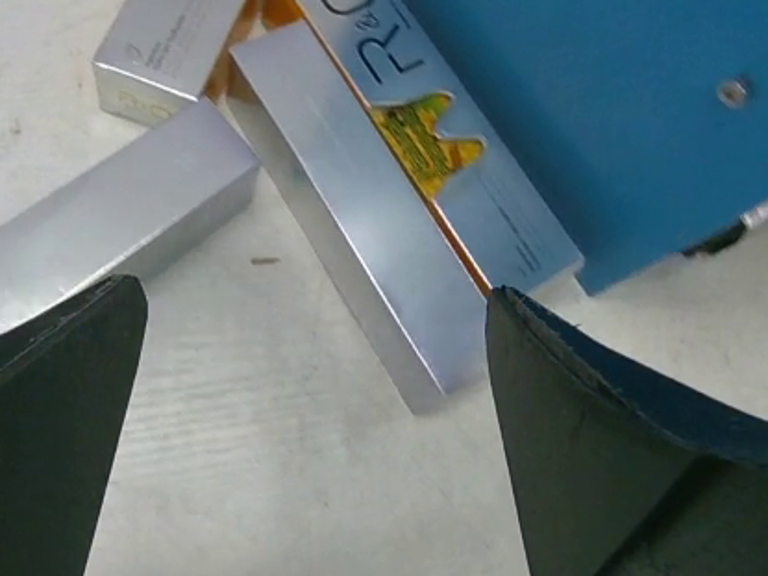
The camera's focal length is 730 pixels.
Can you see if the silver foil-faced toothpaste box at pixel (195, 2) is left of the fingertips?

yes

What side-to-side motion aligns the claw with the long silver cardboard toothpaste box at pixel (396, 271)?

right: 0.027 m

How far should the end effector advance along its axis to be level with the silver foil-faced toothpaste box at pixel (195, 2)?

0.188 m

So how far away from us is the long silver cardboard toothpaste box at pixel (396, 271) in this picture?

0.283 m

